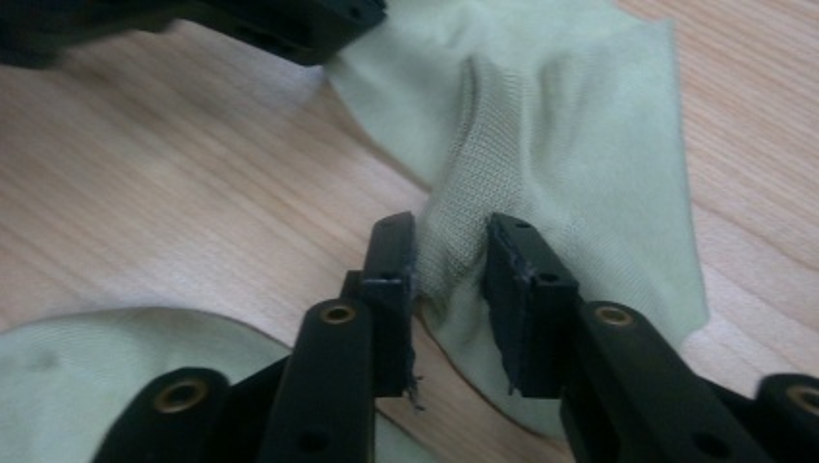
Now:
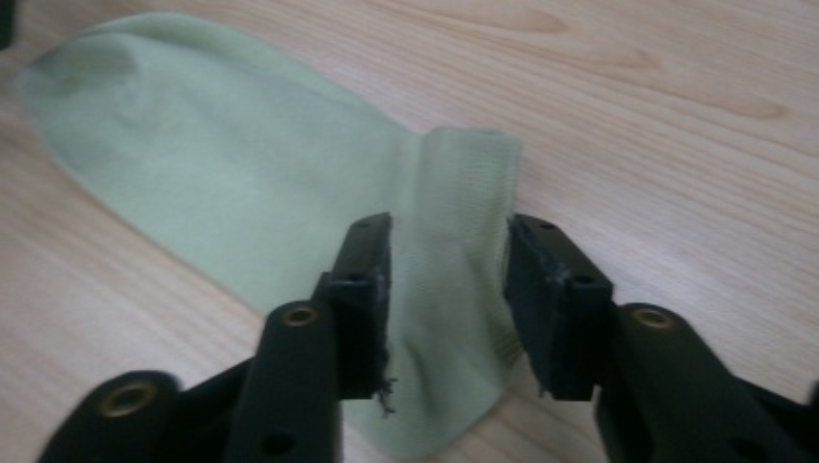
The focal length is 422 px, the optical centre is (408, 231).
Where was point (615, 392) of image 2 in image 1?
on the gripper
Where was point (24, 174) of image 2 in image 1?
[265, 135]
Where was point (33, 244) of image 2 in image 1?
[285, 229]
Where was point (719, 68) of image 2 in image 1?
out of view
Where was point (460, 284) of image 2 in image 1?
out of view
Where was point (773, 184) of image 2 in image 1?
out of view
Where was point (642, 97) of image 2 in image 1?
out of view
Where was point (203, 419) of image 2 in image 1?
on the gripper
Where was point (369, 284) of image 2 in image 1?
on the gripper
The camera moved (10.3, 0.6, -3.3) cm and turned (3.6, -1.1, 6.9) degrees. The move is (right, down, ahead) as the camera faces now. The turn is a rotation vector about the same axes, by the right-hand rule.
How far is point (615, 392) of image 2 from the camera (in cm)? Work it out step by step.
In image 1: it moves with the camera, so can't triangulate
Depth ≈ 6.6 cm
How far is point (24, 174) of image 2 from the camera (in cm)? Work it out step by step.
In image 1: (265, 135)
Lens distortion: small
Without the rotation = (265, 135) rotated by (-3.6, 1.1, -6.9) degrees = (267, 180)
Disparity in x = 267 − 24 = 243 px
Pixels from centre = 267 − 408 = -141 px
Depth = (focal length × move right − pixels from centre × move ahead) ÷ disparity = (422 × 10.3 − (-141) × (-3.3)) ÷ 243 = (4346.6 − 465.3) ÷ 243 = 3881.3 ÷ 243 = 16.0 cm
